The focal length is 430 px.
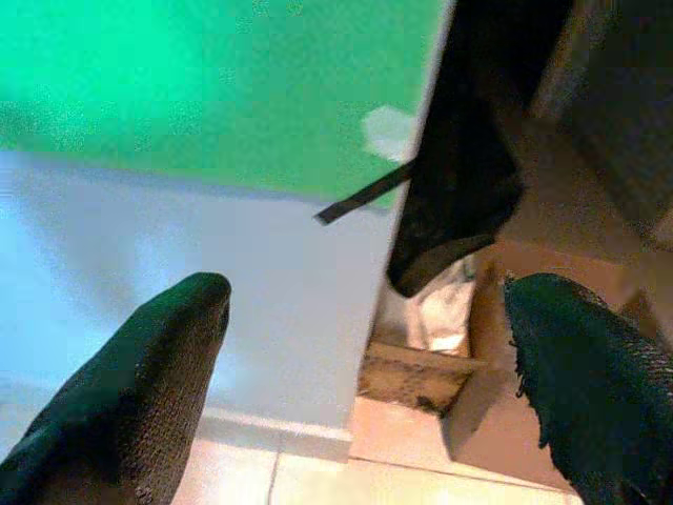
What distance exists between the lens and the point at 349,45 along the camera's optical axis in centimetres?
31.3

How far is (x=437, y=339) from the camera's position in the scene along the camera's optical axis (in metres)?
0.781

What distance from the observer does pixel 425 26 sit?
0.300 metres

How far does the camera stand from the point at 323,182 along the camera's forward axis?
39.6cm

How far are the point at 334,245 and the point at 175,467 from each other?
38.3 centimetres

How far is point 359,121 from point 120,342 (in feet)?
1.018

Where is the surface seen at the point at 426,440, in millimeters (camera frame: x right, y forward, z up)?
(171, 814, -370)

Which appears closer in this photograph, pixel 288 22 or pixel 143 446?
pixel 143 446

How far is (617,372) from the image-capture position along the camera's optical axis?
0.066 m

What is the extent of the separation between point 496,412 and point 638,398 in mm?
707

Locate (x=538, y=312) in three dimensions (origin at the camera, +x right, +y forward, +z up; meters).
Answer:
(0.042, 0.088, -0.014)

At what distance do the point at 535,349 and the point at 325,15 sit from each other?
0.286m

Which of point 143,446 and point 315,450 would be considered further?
point 315,450

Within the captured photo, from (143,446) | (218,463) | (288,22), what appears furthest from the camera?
(218,463)

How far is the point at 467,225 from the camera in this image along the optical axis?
1.843ft

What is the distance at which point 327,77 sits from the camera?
1.080 ft

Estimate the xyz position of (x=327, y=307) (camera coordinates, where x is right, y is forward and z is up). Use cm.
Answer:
(-1.2, 52.5, -7.4)

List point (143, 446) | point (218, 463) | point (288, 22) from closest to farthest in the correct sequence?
point (143, 446) → point (288, 22) → point (218, 463)

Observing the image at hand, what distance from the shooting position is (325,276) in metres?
0.485

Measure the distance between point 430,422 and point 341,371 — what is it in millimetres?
320

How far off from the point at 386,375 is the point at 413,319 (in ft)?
0.443

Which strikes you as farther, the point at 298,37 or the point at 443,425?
the point at 443,425

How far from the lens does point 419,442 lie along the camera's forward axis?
31.87 inches
